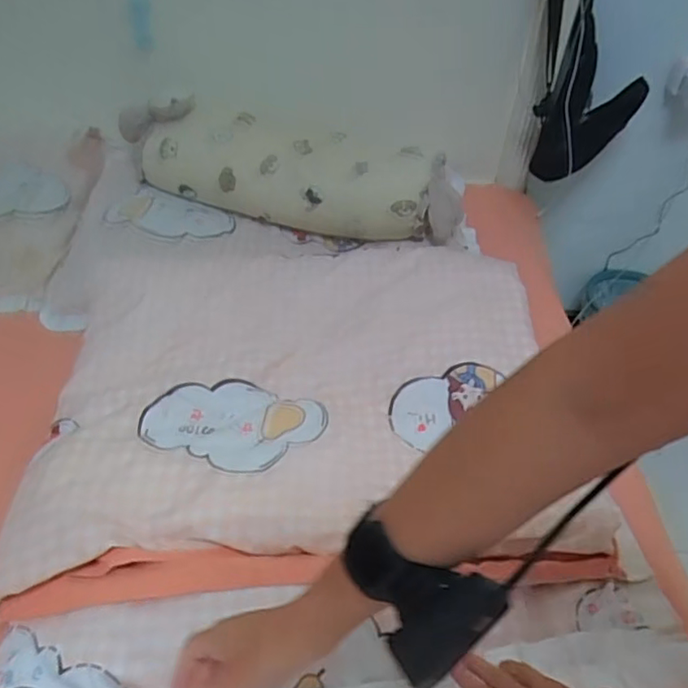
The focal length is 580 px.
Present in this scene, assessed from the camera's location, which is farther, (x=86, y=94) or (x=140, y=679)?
(x=86, y=94)

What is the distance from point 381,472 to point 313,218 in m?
0.526

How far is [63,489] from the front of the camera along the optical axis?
0.598m

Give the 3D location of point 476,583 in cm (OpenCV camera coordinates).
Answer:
(7.6, 13.6, 33.2)

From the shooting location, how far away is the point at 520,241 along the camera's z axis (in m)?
1.321

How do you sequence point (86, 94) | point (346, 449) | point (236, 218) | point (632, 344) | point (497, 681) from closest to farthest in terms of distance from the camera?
point (632, 344)
point (497, 681)
point (346, 449)
point (236, 218)
point (86, 94)

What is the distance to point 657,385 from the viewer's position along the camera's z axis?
0.258m

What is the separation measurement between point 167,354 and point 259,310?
5.48 inches

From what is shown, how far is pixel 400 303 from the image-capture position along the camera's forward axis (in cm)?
84.6

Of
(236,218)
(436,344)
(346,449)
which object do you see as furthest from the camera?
(236,218)

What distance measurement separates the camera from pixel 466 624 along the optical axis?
32.8 cm

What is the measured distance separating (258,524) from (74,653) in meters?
0.190

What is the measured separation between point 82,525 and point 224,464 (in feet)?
0.495

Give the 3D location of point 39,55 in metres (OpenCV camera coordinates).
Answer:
(-0.581, -0.550, 1.114)

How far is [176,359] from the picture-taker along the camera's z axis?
78.3cm

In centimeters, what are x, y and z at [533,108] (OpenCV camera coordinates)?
(36.4, -45.1, 111.8)

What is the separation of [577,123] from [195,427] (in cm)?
90.4

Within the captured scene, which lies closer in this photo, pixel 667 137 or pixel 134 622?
pixel 134 622

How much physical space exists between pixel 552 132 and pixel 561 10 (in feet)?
0.802

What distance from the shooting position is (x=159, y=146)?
1032mm

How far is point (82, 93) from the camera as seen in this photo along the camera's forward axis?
121.2cm

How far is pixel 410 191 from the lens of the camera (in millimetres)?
1017

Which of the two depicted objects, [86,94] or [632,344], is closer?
[632,344]
